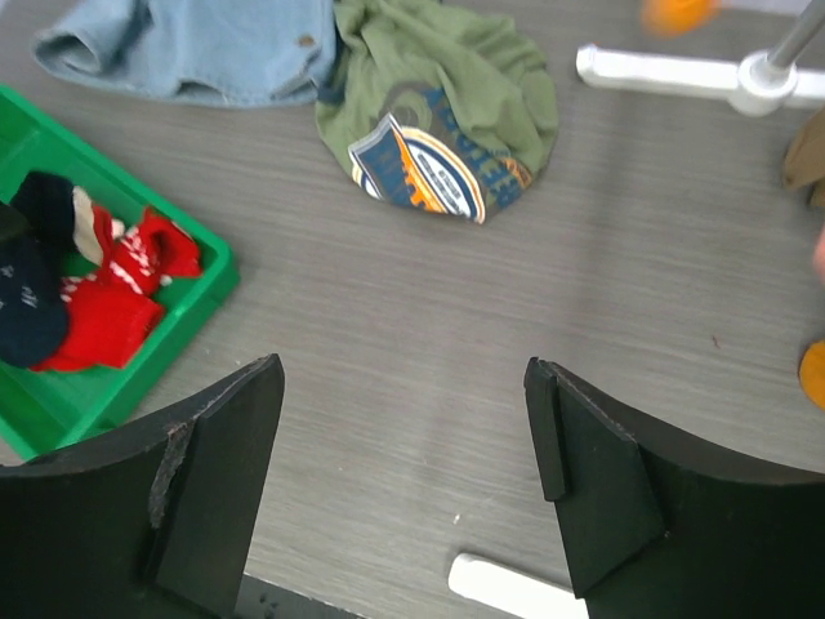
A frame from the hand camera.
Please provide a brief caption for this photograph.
Gripper above clothing and a green bin
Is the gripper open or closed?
Open
my fingertips and the olive garment near column 438, row 116, less than 90 cm apart? Return a boolean.
true
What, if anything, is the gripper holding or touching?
Nothing
